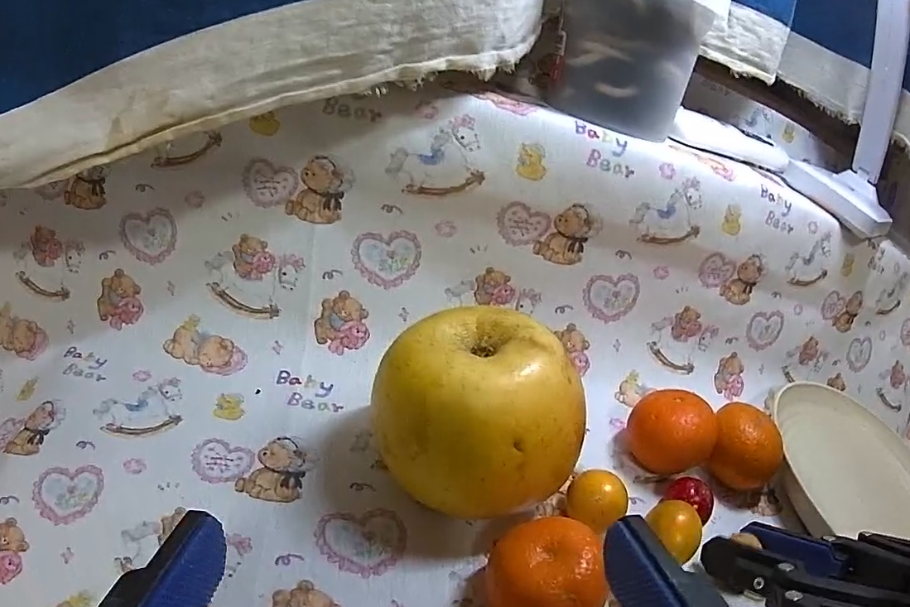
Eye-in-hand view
Query: Hey, how wide's the big yellow apple (m)? Digits only.
Result: 0.080
Query: What's the straight distance from the teddy-bear print cloth at (60, 367) over to the big yellow apple at (479, 408) (m)? Digits only.
Result: 0.232
Query: Which one is deeper in the image, the teddy-bear print cloth or the big yellow apple?
Result: teddy-bear print cloth
